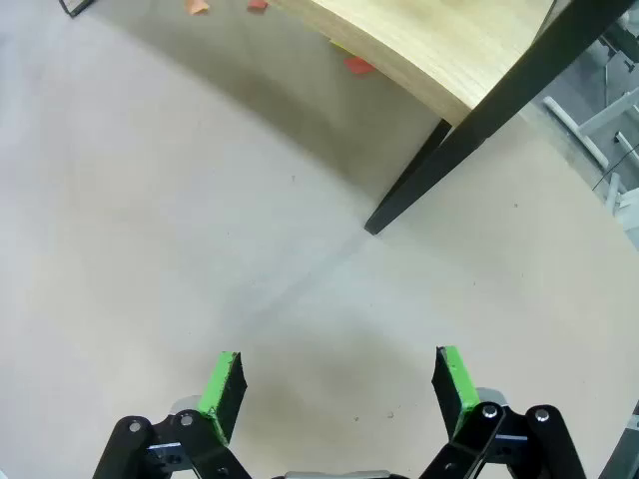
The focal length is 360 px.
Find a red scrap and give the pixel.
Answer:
(358, 66)

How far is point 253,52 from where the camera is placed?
286 mm

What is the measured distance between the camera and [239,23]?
291 millimetres

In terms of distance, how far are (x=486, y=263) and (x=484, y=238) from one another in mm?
22

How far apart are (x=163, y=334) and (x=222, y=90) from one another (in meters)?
0.202

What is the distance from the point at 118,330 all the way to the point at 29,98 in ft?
0.846

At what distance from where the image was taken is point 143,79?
27.1cm

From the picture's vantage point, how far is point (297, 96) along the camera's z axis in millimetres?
283

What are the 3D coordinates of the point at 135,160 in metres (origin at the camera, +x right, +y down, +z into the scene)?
(-0.149, -0.071, 0.259)

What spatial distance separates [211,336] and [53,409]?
16.0 cm

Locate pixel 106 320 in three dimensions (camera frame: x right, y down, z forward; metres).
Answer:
(-0.162, 0.055, 0.236)

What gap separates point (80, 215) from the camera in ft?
0.807

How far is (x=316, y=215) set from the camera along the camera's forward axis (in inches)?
10.56

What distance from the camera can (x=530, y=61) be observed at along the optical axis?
0.076m

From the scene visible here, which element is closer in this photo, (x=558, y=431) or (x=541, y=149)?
(x=558, y=431)

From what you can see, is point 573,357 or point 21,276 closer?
point 21,276

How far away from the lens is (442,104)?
0.121 meters

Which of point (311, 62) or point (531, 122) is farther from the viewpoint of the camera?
point (531, 122)
